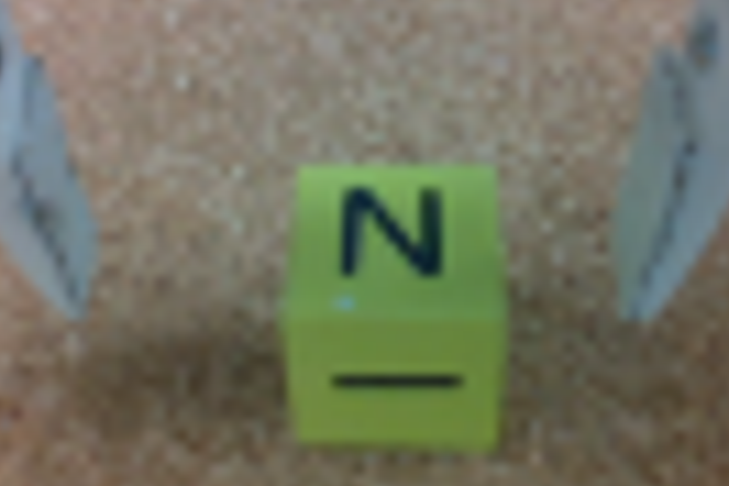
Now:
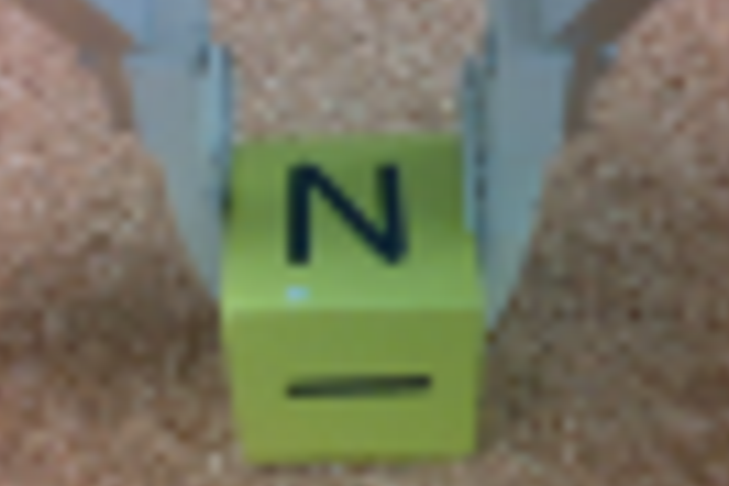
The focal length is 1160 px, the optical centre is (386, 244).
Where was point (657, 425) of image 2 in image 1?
[613, 432]
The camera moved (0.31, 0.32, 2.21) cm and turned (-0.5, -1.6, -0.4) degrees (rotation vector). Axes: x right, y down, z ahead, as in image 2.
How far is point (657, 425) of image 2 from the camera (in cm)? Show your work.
Same point in image 1: (613, 432)
Lens distortion: small
Corrected for the turn = (613, 432) rotated by (0.5, 1.6, 0.4) degrees = (645, 424)
Parallax in x = 645 - 657 = -12 px
Pixels from centre = 645 - 386 = 259 px
Depth = (focal length * move right - pixels from centre * move ahead) / parallax = (1160 * 0.31 - 259 * 2.21) / (-12) = (359.6 - 572.39) / (-12) = -212.79 / (-12) = 17.7 cm
